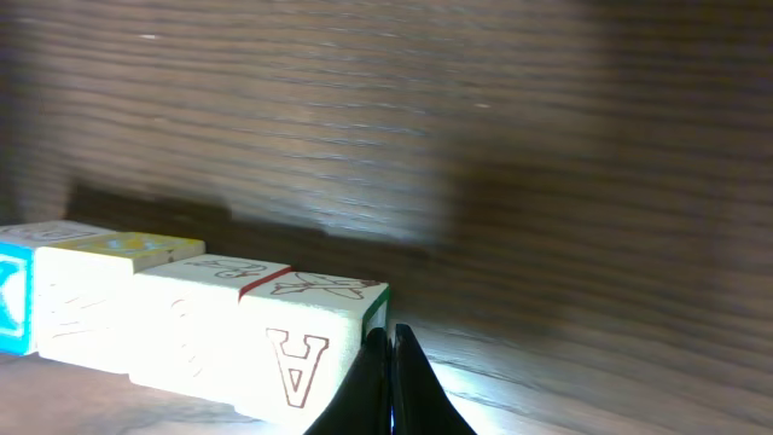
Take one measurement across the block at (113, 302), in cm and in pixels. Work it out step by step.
Actual size ≈ 3.9 cm
Endpoints: (105, 370), (122, 233)
Size in pixels = √((122 - 105)² + (370 - 233)²) = 138 px
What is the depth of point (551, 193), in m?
0.10
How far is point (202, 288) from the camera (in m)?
0.09
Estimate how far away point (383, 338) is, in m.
0.09
